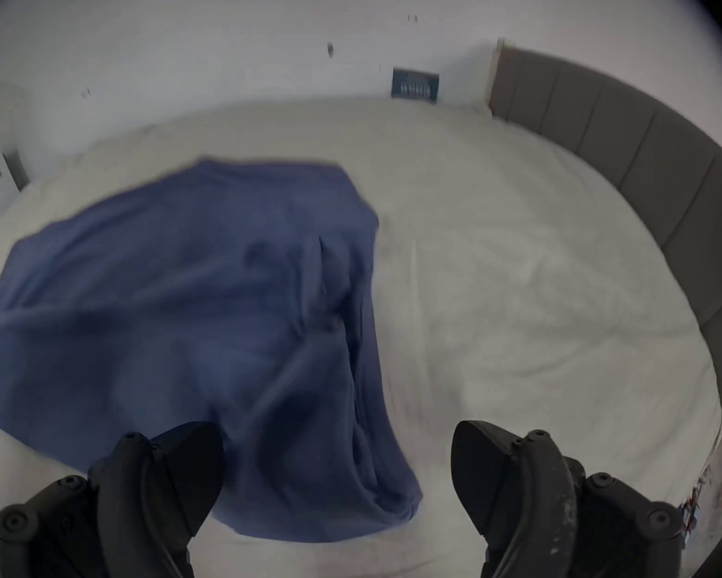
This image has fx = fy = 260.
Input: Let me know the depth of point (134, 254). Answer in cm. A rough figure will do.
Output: Its depth is about 14 centimetres.
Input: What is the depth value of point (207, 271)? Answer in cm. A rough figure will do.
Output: Roughly 13 centimetres from the viewpoint.
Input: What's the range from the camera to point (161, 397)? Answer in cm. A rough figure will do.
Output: I'd estimate 9 centimetres.
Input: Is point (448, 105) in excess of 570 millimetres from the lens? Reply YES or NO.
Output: YES
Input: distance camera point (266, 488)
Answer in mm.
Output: Its depth is about 75 millimetres.
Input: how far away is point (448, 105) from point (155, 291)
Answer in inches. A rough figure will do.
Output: Just about 40 inches.
